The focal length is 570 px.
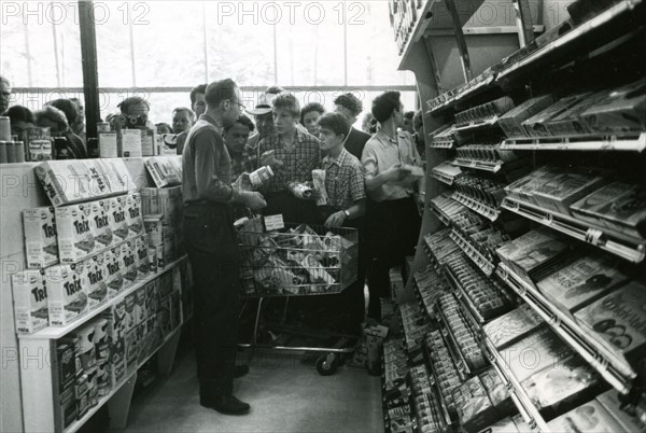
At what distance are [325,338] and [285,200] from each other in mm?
1189

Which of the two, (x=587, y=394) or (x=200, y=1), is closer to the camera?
(x=587, y=394)

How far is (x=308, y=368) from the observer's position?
14.4 ft

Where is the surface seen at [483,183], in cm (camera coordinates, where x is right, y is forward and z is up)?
(76, 272, 16)

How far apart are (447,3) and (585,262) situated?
1.67 meters

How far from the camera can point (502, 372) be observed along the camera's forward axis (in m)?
1.97

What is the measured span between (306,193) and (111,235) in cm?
159

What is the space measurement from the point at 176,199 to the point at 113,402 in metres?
1.45

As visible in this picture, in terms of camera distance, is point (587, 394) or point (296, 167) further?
point (296, 167)

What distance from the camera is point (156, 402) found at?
3.81 metres

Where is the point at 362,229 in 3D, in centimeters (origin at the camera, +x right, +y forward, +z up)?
(32, 470, -11)

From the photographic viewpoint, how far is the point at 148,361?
422cm

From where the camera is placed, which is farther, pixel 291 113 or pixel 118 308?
pixel 291 113

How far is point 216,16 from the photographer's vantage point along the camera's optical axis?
38.0ft

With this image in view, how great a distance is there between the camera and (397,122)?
4625mm

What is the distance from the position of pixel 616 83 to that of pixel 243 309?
12.7 ft

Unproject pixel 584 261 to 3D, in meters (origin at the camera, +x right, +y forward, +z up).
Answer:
(0.79, 1.74, -0.14)

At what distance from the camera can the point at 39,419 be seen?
2643mm

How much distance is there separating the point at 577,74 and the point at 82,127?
522 centimetres

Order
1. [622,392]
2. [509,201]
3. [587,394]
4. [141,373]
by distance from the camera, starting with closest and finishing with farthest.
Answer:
[622,392]
[587,394]
[509,201]
[141,373]

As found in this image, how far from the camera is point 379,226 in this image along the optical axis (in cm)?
470

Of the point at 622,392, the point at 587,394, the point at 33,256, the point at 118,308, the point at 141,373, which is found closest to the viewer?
the point at 622,392

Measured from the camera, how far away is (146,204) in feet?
12.5
